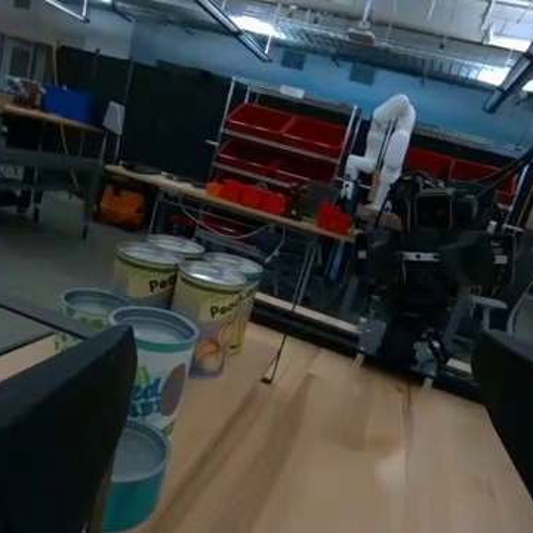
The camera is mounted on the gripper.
fingertips to the teal can at pixel 144,449 (m) = 0.22
fingertips to the yellow-green can at pixel 210,286 (m) = 0.35
